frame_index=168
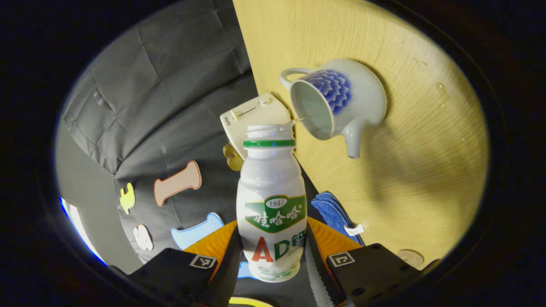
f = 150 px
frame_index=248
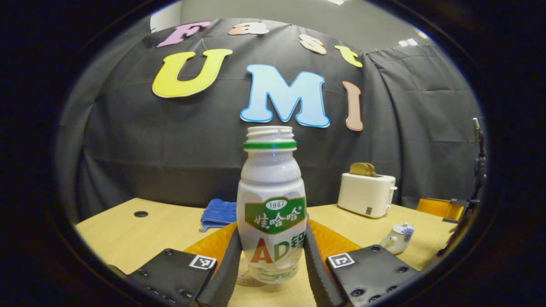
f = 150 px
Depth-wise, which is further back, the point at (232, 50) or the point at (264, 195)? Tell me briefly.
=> The point at (232, 50), it's more distant.
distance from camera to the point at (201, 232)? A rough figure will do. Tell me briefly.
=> That's 0.31 m.
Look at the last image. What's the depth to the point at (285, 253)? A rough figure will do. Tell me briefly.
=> Close to 0.09 m.
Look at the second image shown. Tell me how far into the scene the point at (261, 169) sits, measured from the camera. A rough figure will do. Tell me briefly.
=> It's about 0.09 m away.
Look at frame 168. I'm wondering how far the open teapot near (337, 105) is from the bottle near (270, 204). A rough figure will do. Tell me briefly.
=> 0.10 m or so.
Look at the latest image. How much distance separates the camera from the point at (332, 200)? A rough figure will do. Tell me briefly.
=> Estimated at 0.63 m.
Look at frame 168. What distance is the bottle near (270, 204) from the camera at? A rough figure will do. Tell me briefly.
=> I'd estimate 0.09 m.
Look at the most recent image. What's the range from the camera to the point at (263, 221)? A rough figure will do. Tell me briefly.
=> It's about 0.09 m away.
